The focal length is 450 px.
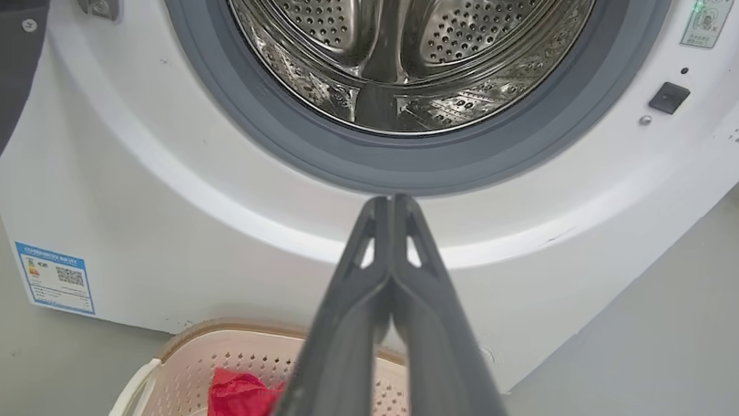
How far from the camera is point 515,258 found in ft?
1.402

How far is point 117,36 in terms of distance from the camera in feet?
1.083

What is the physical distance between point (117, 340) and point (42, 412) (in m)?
0.098

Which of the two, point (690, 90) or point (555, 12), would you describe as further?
point (555, 12)

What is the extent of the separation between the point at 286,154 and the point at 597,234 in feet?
0.946

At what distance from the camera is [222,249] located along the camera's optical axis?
0.446m

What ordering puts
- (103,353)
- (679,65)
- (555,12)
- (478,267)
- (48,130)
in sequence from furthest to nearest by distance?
(555,12)
(103,353)
(478,267)
(48,130)
(679,65)

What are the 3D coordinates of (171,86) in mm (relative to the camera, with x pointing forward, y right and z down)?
(355, -154, -95)

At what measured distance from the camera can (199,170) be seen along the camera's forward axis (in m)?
0.409

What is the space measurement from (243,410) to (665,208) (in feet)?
1.486

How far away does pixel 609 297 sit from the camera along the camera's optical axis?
46.5 centimetres

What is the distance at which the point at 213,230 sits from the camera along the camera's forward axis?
0.429 metres

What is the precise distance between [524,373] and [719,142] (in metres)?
0.379

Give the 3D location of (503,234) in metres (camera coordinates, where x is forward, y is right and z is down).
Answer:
(0.431, 0.129, 0.026)

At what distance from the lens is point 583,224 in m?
0.397

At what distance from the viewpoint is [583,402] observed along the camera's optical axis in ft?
2.269

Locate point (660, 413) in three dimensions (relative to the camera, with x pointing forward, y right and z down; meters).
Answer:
(0.713, 0.475, 0.339)

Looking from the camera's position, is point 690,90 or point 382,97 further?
point 382,97

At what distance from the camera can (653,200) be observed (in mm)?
367

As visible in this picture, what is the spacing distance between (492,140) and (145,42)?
0.288 meters

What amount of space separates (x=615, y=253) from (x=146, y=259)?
0.461 meters

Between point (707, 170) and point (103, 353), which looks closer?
point (707, 170)

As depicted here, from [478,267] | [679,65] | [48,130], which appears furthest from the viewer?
[478,267]
